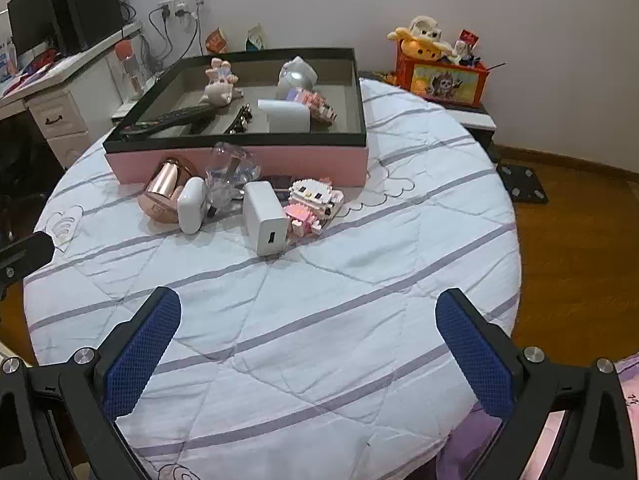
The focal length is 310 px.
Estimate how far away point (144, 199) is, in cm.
25.8
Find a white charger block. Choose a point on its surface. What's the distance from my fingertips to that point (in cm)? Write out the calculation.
Where the fingertips would meet: pixel (308, 288), depth ~ 12.9 cm
White charger block: pixel (266, 221), depth ~ 22.4 cm
Forward = object depth - fingertip depth = 22.4 - 12.9 = 9.5 cm
Right of the fingertips ~ -3.0 cm
Down from the fingertips ~ -2.4 cm
Distance = sqrt(forward**2 + right**2 + down**2) = sqrt(9.5**2 + (-3.0)**2 + (-2.4)**2) = 10.2 cm
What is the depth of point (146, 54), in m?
1.172
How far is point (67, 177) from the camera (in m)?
0.332
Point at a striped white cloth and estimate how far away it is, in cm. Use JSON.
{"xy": [307, 380], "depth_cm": 17.4}
